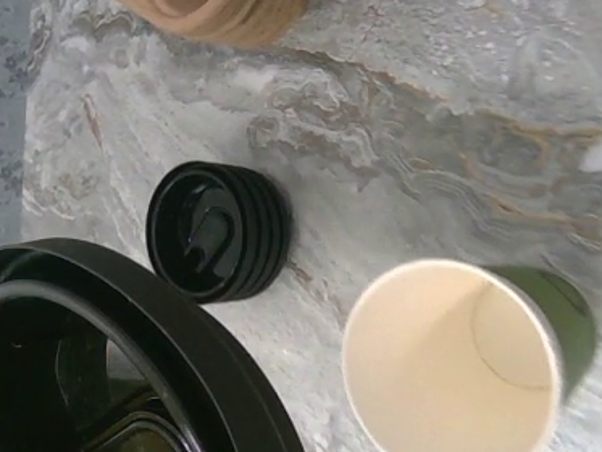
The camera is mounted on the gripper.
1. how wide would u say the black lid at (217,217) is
96 millimeters
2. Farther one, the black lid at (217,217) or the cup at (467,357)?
The black lid
